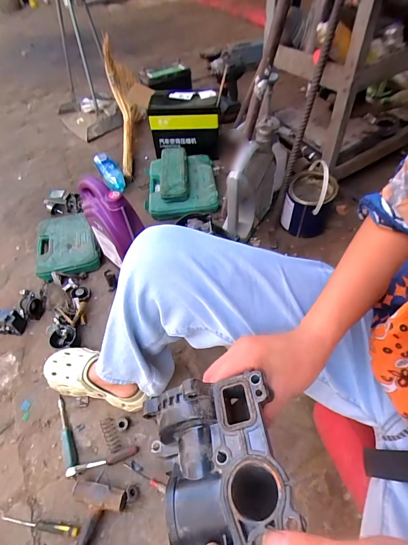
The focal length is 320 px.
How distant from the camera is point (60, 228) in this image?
101.5 centimetres

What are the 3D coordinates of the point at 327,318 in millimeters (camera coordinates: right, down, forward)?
(128, 47, 327)

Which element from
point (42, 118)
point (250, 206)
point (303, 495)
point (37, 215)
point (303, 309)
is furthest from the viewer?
point (42, 118)

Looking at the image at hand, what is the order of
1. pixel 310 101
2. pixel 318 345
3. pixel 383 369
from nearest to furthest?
pixel 318 345, pixel 383 369, pixel 310 101

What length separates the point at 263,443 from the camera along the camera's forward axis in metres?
0.241

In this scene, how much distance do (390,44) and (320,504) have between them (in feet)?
3.597

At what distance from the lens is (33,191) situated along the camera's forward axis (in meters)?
1.239

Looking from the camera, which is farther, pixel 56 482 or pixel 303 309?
pixel 56 482

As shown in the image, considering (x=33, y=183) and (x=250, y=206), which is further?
(x=33, y=183)

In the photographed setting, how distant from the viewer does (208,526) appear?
23.4cm

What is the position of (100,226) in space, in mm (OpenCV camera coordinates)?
(-273, -120, 832)

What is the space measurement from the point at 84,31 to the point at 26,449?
1.718 metres

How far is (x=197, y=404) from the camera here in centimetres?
27.3

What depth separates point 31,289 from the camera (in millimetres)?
950

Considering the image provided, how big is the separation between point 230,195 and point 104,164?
1.872ft

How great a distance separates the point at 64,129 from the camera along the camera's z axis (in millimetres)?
1458

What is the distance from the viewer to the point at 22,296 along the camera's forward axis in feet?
3.052

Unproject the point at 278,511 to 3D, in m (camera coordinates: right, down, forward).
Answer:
(0.050, 0.159, 0.210)

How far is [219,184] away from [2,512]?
1.145m

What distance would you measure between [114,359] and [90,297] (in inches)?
13.55

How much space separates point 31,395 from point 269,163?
2.822ft

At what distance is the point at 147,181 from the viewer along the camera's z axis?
123.6 cm

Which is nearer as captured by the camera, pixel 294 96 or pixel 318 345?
pixel 318 345
